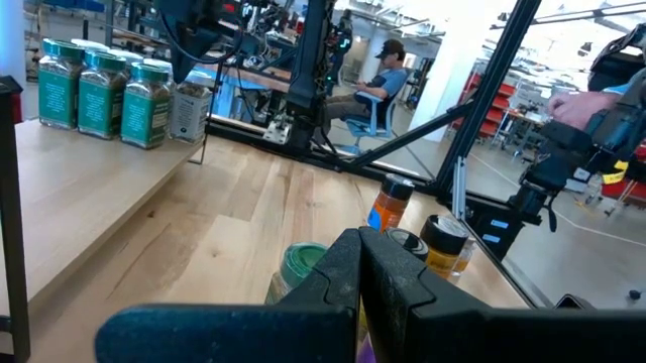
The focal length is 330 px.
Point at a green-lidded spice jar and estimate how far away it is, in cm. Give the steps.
Location: (62, 62)
Endpoints: (53, 126), (64, 42)
Span in the image = sqrt((64 - 53)^2 + (126 - 42)^2) = 85 px
True span ≈ 10.8 cm
Depth = focal length * true span / span in the image = 330 * 10.8 / 85 = 41.9 cm
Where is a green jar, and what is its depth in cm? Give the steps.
Location: (146, 99)
Endpoints: (142, 147), (151, 66)
Span in the image = sqrt((151 - 142)^2 + (147 - 66)^2) = 81 px
True span ≈ 10.7 cm
Depth = focal length * true span / span in the image = 330 * 10.7 / 81 = 43.6 cm
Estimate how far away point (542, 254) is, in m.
2.935
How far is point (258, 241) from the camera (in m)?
0.411
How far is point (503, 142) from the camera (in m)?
4.623
